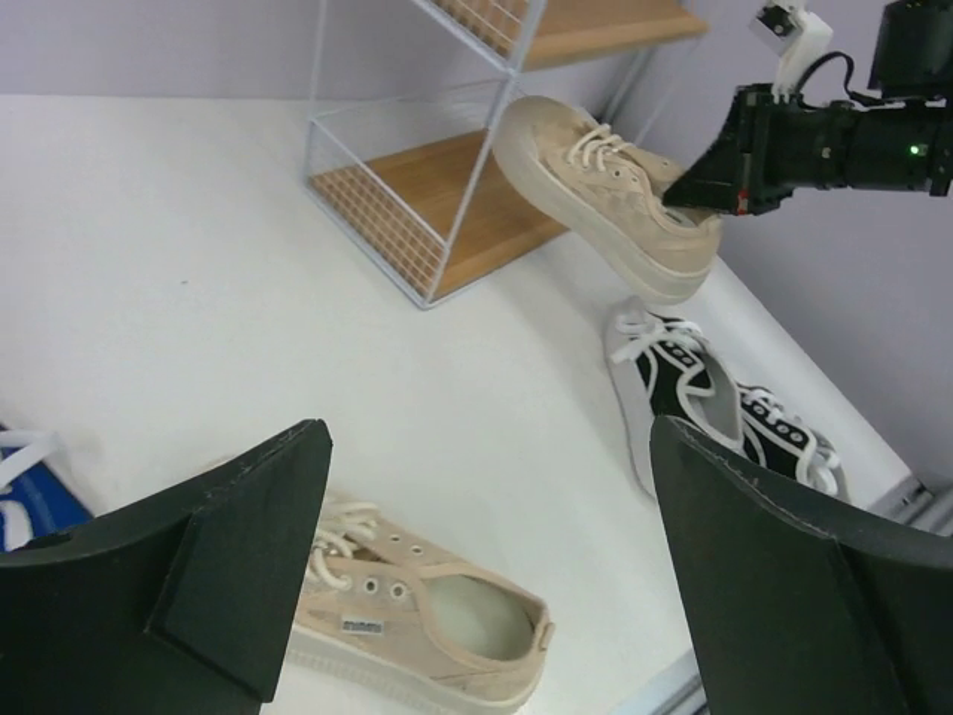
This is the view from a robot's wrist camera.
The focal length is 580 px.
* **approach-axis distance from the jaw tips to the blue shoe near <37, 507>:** 2.1 in
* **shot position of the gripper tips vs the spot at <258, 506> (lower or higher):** higher
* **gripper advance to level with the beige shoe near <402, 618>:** 0.5 in
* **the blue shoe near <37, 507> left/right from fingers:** left 9.5 in
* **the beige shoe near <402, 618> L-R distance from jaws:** left 1.8 in
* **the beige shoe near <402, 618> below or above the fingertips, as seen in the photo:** below
